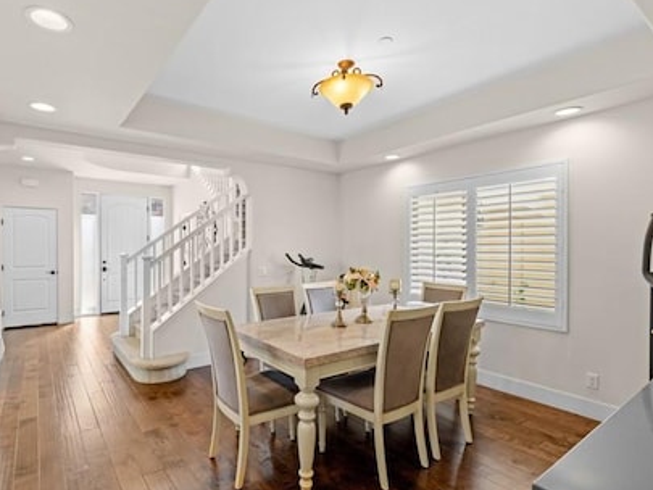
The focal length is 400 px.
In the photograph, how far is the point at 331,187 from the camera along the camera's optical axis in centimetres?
555

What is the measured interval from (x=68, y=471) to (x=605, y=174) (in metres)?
4.33

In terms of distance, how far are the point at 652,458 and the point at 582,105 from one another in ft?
9.93

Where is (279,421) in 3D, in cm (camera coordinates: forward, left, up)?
(315, 40, -141)

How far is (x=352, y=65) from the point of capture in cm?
276

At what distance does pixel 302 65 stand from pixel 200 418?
2.84 metres

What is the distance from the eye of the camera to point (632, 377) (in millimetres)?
3255

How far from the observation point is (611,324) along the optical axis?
334 centimetres

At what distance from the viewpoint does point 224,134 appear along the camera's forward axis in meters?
3.99

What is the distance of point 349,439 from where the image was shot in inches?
114

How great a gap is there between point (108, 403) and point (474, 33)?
3932 mm

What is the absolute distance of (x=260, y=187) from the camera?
4.83 m

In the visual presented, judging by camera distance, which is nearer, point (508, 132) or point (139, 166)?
point (508, 132)

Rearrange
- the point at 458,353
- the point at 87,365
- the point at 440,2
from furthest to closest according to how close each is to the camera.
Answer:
1. the point at 87,365
2. the point at 458,353
3. the point at 440,2

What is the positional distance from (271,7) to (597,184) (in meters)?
2.84

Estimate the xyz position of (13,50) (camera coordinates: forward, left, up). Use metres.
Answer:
(1.94, 1.68, 1.04)

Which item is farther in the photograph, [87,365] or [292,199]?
[292,199]

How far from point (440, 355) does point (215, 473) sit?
1.59m

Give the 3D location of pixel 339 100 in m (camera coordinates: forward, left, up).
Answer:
(2.66, -0.06, 0.96)

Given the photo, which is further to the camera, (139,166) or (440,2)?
(139,166)

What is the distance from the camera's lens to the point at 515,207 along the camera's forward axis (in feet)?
12.7

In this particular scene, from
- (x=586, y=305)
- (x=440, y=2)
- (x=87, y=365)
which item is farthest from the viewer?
(x=87, y=365)

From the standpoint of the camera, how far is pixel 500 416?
334cm
